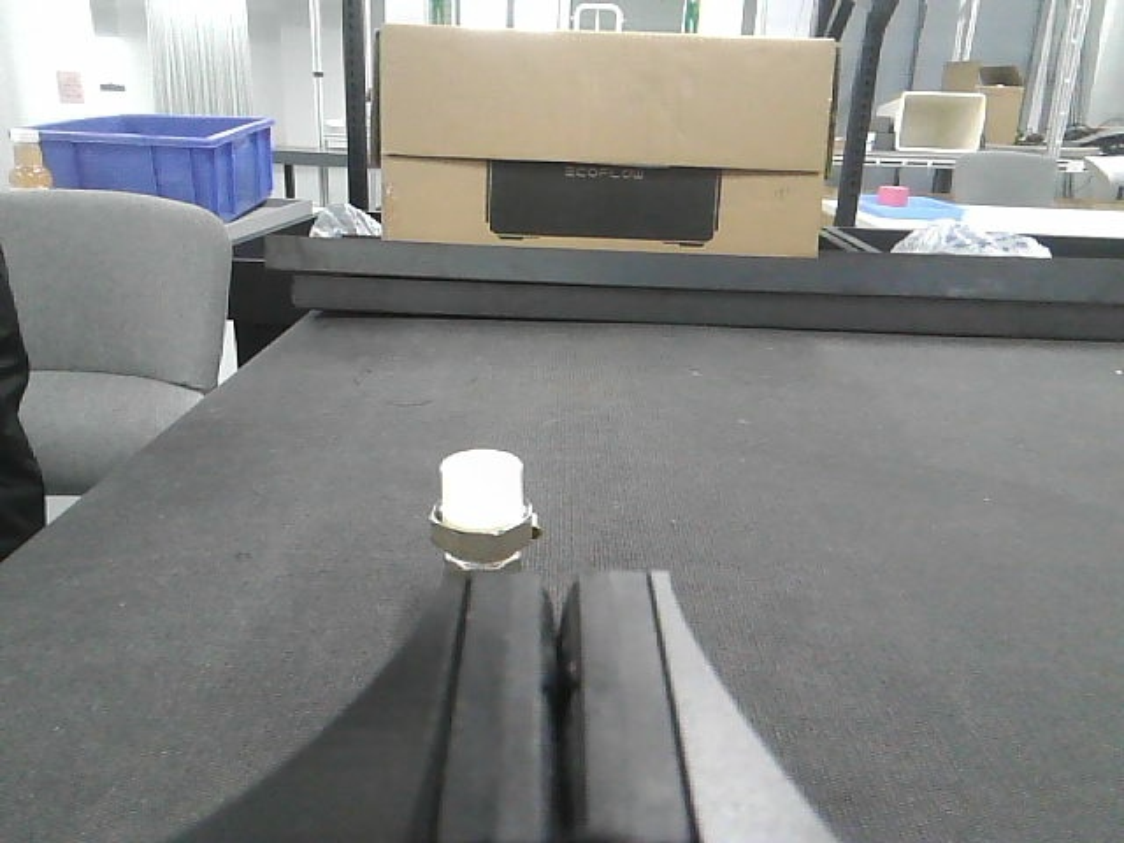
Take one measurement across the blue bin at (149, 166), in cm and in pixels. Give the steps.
Real span: about 39.8 cm
Endpoints: (45, 163), (273, 170)
Apparent span = sqrt((273 - 45)^2 + (170 - 163)^2) = 228 px
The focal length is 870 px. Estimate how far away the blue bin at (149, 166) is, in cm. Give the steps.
Distance from the camera = focal length * real span / apparent span = 870 * 39.8 / 228 = 151.9 cm
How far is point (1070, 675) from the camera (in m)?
0.380
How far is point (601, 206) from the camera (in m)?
0.944
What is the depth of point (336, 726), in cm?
7.9
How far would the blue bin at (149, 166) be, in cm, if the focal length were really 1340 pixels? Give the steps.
Distance from the camera = focal length * real span / apparent span = 1340 * 39.8 / 228 = 233.9 cm
